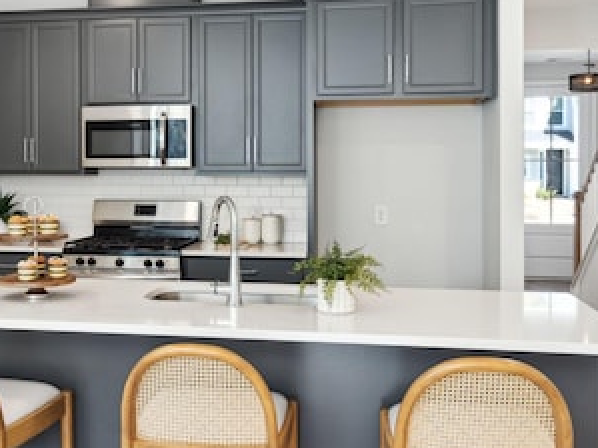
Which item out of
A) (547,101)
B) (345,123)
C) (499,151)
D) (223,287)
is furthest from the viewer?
(547,101)

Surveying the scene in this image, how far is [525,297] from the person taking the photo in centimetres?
303

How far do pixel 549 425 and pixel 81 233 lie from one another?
389 centimetres

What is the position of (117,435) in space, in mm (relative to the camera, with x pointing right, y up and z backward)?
(-637, -734, -2688)

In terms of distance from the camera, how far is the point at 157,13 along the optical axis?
15.9 ft

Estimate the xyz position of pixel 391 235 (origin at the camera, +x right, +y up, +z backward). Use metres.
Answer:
(0.60, -0.07, -5.21)

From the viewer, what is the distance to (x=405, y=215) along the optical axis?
17.1 feet

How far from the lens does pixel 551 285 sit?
9.57 meters

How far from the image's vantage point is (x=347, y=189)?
5.22 meters

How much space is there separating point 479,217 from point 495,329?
280cm

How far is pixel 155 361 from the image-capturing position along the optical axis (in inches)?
80.6

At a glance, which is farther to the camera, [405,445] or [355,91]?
[355,91]

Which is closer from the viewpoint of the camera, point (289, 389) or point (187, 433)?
point (187, 433)

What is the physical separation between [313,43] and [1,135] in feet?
7.11

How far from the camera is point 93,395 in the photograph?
8.85ft

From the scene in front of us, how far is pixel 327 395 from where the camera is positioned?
8.62 ft

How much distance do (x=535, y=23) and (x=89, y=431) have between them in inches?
197

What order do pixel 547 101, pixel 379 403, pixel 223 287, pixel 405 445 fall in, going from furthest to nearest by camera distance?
pixel 547 101, pixel 223 287, pixel 379 403, pixel 405 445

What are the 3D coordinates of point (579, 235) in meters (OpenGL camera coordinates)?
(3.16, -0.11, -9.22)

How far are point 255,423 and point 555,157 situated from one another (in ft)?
28.1

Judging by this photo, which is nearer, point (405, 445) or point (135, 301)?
point (405, 445)

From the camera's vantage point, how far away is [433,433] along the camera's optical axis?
2.08 metres

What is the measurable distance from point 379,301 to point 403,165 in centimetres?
244
